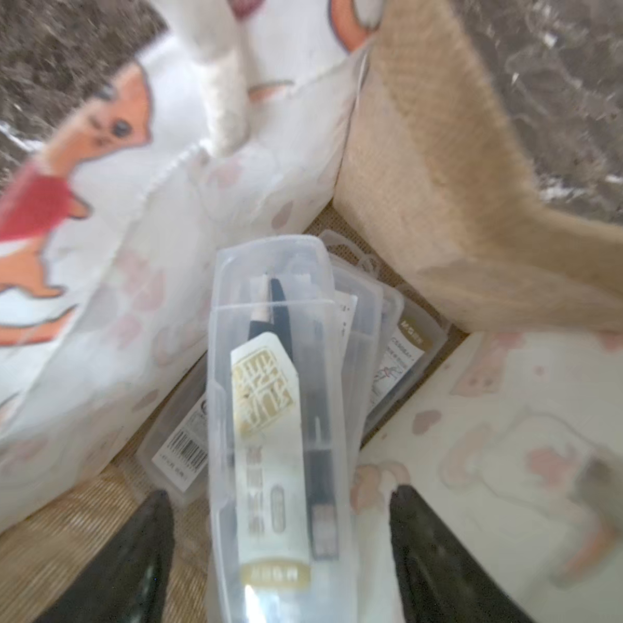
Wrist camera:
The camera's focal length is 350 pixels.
Relative to the gripper, where exactly is the bag at 25,368: left/right, above/below, ahead/behind in meters?
Answer:
0.065 to the left, 0.036 up, 0.009 forward
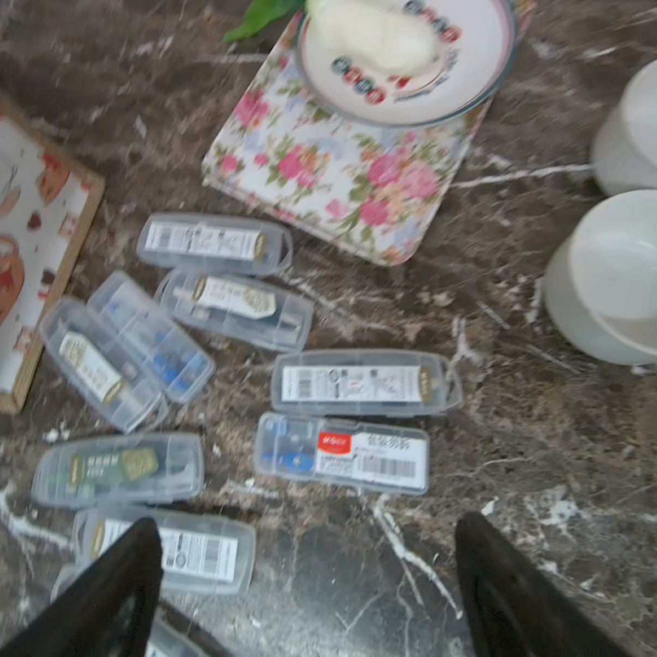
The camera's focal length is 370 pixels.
Relative to the gripper, where exactly is the plate at 476,28: left/right, above/below, ahead/behind in meters?
Answer:
0.151 to the right, 0.166 up, 0.356 forward
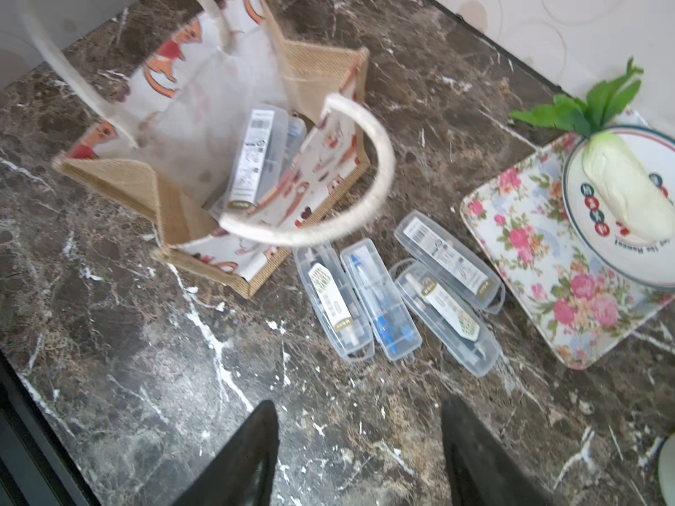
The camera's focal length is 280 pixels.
Relative to the gripper, where exactly is the canvas bag at 137,173: left/right, above/below, ahead/behind in meters?
Answer:
0.170 to the left, 0.042 up, 0.153 forward
